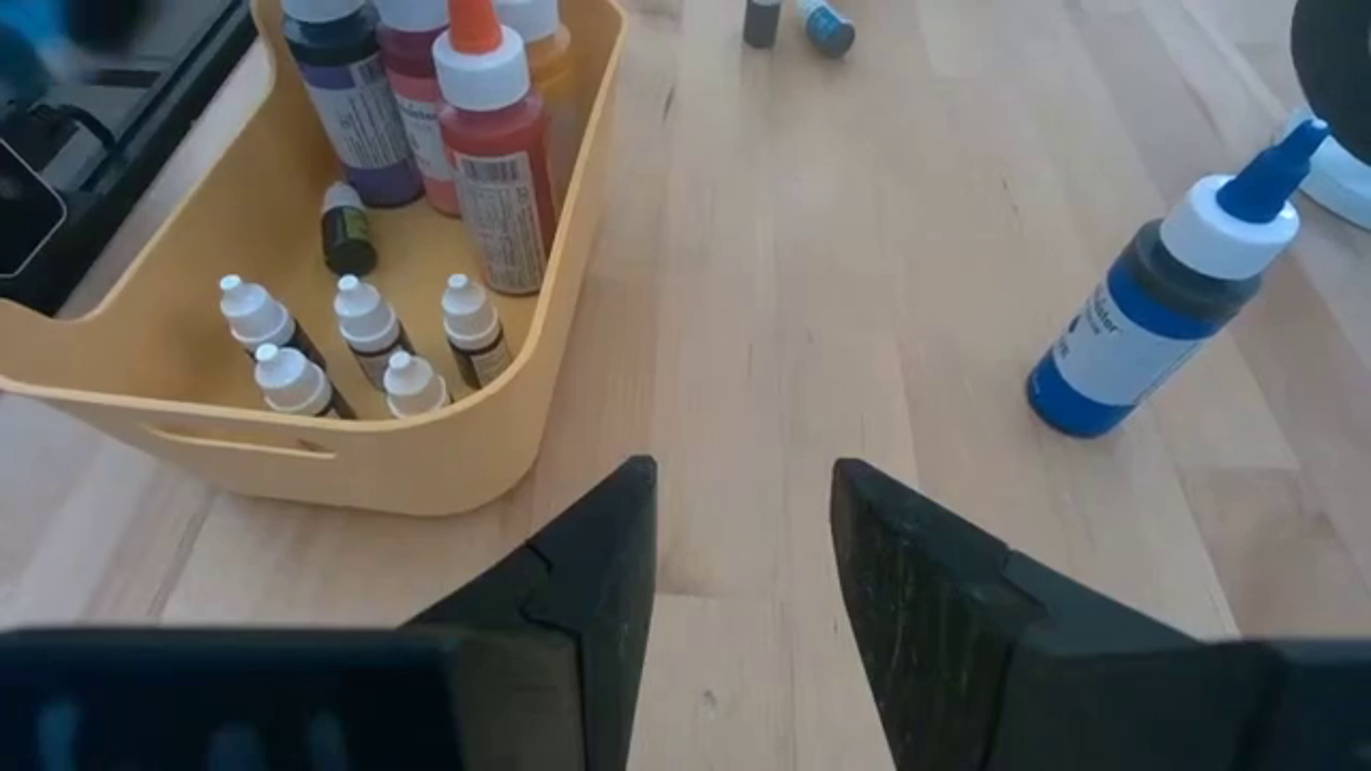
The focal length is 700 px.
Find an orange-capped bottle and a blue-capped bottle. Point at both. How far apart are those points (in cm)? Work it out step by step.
Orange-capped bottle: pixel (493, 116), depth ≈ 21.0 cm
Blue-capped bottle: pixel (1183, 279), depth ≈ 19.0 cm
Gap in the image plane ≈ 20.2 cm
Depth gap = 21.0 − 19.0 = 2.0 cm
Total distance = √(gap in the image plane² + depth gap²) = √(20.2² + 2.0²) = 20.3 cm
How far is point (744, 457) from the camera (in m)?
0.238
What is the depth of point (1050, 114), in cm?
35.8
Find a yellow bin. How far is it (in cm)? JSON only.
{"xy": [140, 367], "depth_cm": 20.8}
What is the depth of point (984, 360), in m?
0.266
